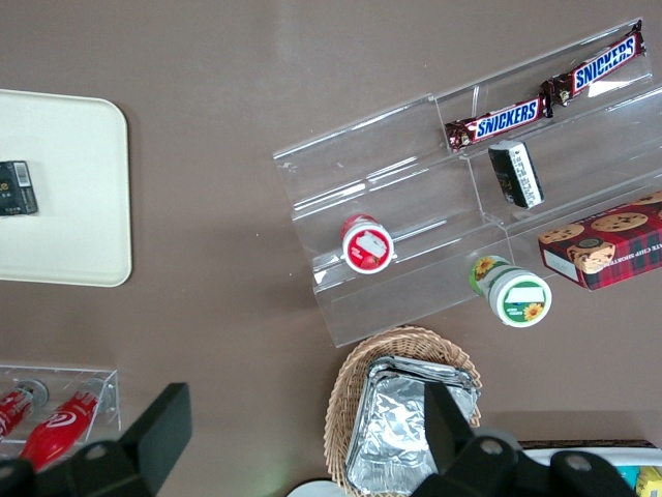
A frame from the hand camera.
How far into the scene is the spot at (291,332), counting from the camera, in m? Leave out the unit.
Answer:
0.615
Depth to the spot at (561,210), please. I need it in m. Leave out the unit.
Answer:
0.549
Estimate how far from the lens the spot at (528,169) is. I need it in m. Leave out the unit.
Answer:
0.432
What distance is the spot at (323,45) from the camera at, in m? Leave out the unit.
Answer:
0.521
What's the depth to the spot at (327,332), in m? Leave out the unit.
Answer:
0.615
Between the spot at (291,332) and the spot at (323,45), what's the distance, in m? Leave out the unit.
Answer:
0.399
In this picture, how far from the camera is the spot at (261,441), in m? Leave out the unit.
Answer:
0.657
